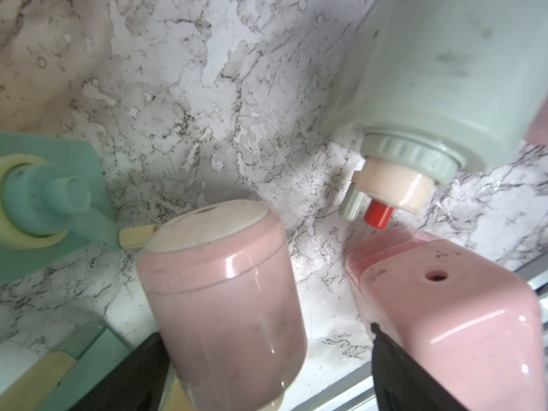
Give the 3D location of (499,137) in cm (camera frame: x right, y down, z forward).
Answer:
(6.1, -1.7, 6.7)

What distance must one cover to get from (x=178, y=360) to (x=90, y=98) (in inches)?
5.62

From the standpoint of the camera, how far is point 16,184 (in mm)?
78

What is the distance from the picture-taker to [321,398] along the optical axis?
0.182 metres

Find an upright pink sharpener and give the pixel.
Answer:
[223, 288]

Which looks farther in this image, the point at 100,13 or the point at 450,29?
the point at 100,13

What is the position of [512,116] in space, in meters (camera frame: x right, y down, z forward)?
(0.064, -0.022, 0.066)

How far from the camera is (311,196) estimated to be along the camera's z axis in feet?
0.504

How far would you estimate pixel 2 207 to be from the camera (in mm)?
77

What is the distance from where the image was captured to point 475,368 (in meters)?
0.089

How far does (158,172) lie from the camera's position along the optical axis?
14.4 centimetres

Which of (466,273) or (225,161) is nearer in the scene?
(466,273)

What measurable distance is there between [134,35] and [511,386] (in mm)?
230

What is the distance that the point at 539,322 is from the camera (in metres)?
0.090

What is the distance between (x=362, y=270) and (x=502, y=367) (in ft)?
0.197

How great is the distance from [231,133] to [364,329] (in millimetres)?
160

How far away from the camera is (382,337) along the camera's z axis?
3.48 inches

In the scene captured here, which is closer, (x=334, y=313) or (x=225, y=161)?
(x=225, y=161)
